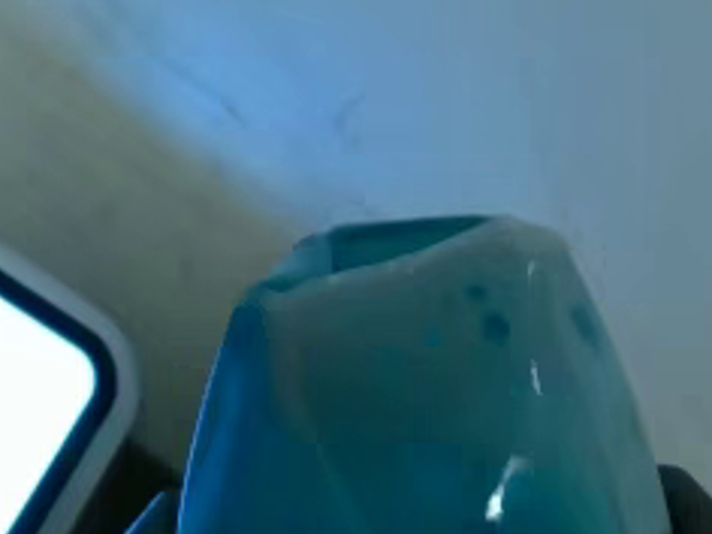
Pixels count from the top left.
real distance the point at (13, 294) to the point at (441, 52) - 12.6 cm
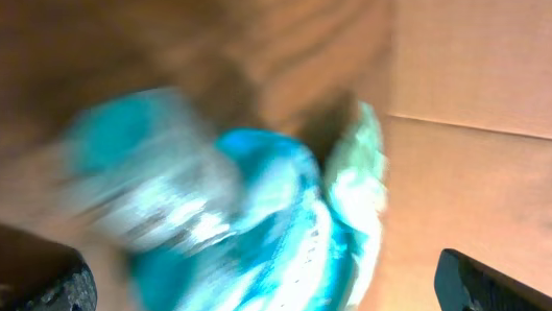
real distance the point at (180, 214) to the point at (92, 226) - 2.8 cm
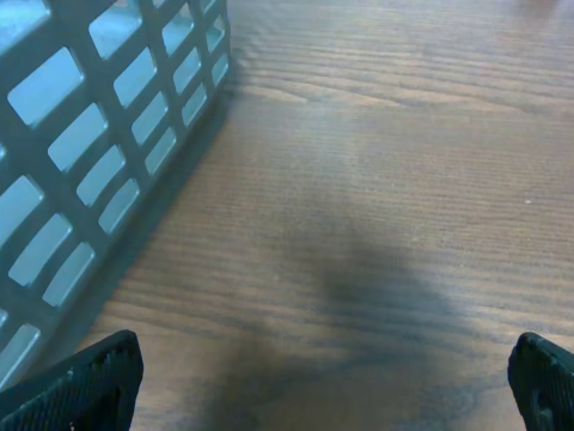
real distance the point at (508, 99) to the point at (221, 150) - 21.9 cm
